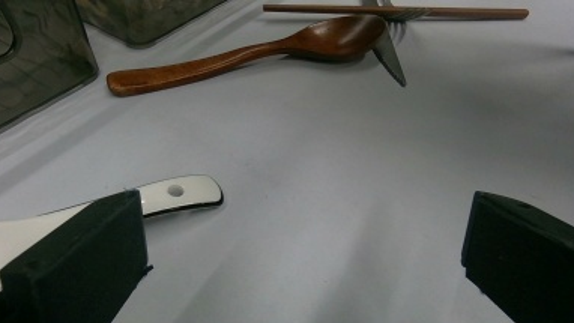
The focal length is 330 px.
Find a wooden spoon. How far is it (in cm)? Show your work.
Pixel: (337, 39)
Opposite edges: (109, 85), (384, 30)
Apparent size = √((384 − 109)² + (85 − 30)²) = 280 px
Physical size ≈ 17.6 cm
Depth = focal length × physical size ÷ apparent size = 330 × 17.6 ÷ 280 = 20.7 cm
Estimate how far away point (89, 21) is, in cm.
21.0
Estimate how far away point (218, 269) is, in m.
0.126
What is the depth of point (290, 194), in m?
0.151
